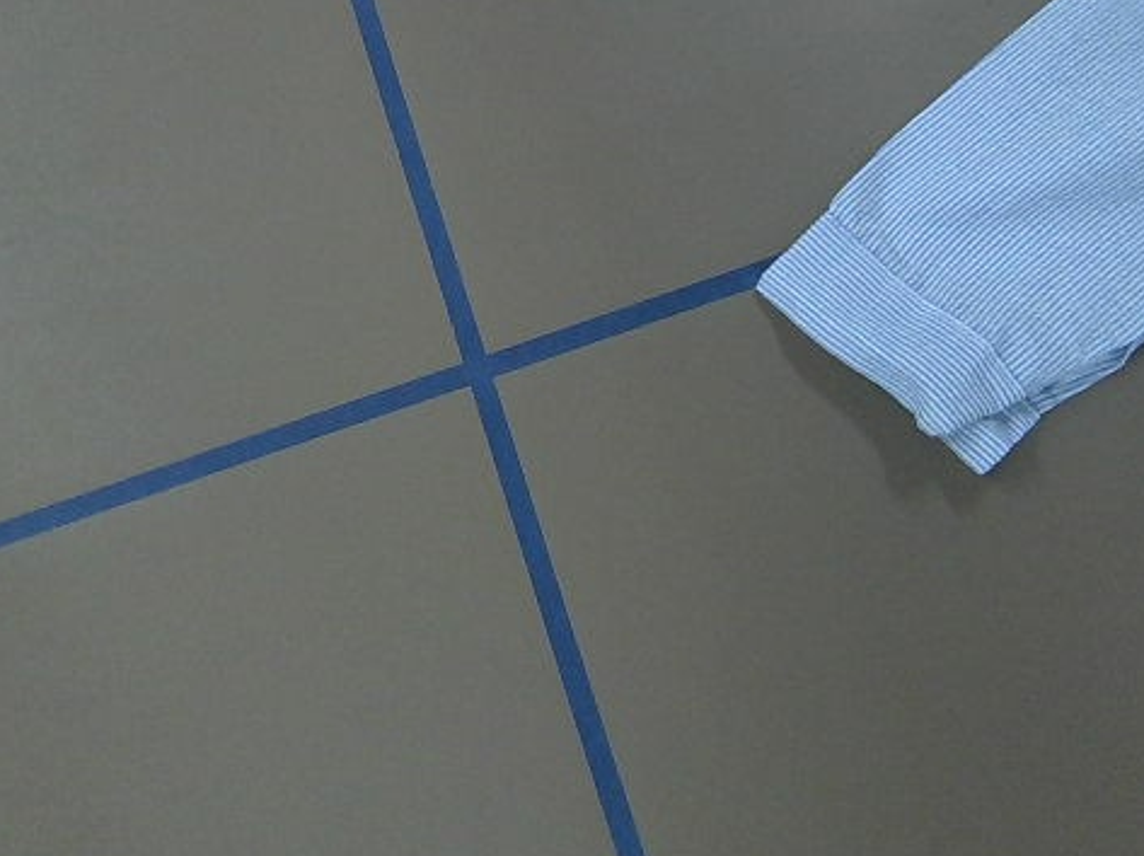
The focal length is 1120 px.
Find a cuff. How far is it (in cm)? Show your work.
Pixel: (828, 284)
Endpoints: (791, 249), (1020, 439)
Size in pixels = sqrt((1020 - 791)^2 + (439 - 249)^2) = 298 px
Actual size ≈ 11.4 cm
Distance from the camera = focal length * actual size / size in pixels = 1120 * 11.4 / 298 = 42.8 cm
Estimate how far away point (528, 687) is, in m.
0.435
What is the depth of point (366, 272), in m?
0.478
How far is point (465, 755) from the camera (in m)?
0.432
